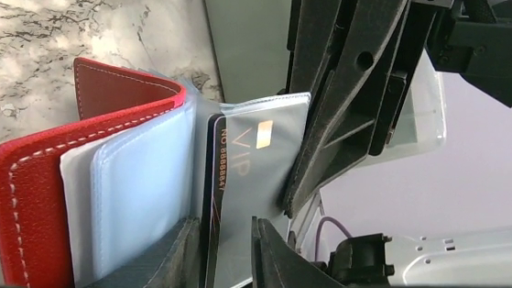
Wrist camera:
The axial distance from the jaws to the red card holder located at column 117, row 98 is 4.3 cm.
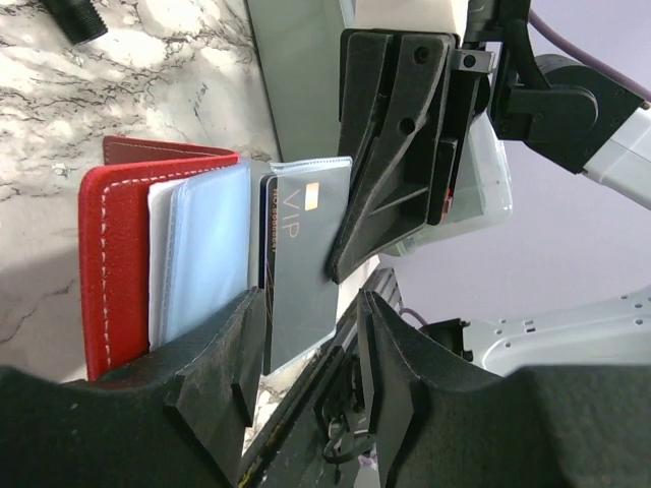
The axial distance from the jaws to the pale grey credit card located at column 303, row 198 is 3.6 cm.
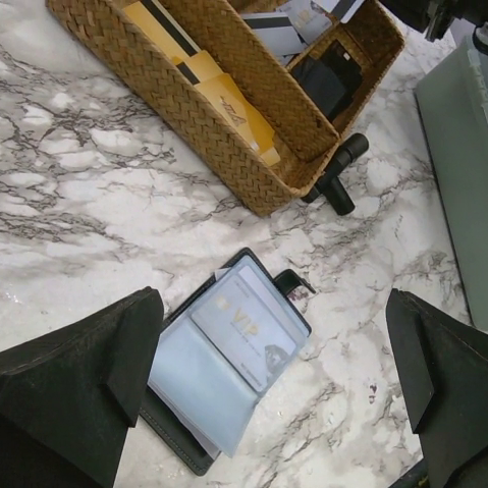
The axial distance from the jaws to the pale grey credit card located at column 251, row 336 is 7.6 cm.
